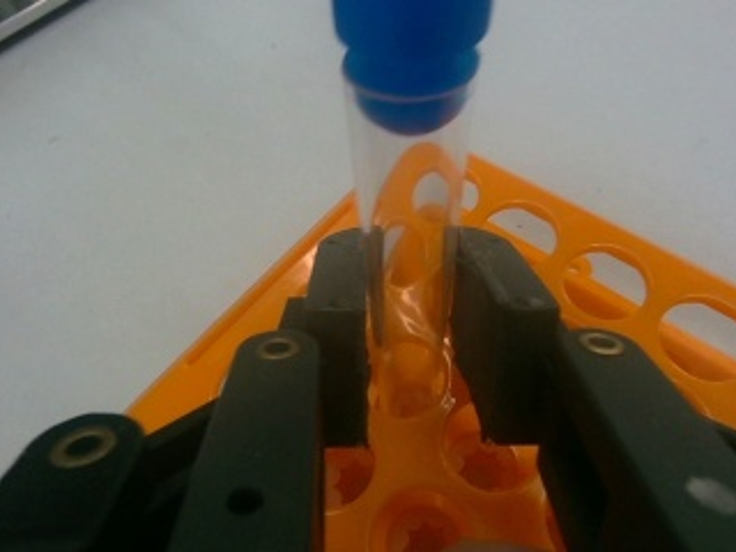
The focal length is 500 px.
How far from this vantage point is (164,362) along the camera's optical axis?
0.168 m

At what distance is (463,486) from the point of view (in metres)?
0.094

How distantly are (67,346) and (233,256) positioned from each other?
0.212 feet

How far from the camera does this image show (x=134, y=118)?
233mm

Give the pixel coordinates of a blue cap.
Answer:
(410, 70)

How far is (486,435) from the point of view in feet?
0.264

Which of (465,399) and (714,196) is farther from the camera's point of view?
(714,196)

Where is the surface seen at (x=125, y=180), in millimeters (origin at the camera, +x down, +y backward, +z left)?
(-41, -213, 103)

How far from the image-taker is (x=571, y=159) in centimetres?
19.3

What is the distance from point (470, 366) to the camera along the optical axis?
0.280ft

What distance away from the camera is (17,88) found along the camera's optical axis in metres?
0.253

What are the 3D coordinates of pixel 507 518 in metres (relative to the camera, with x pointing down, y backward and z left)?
(0.044, -0.090, -0.025)

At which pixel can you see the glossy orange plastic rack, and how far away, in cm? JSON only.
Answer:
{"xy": [622, 300], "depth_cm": 11.1}

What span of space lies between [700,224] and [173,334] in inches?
7.36

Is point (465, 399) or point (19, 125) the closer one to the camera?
point (465, 399)

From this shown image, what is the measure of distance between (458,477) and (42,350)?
6.07 inches

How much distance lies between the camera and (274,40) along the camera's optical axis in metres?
0.252

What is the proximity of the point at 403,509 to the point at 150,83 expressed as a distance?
23.3cm
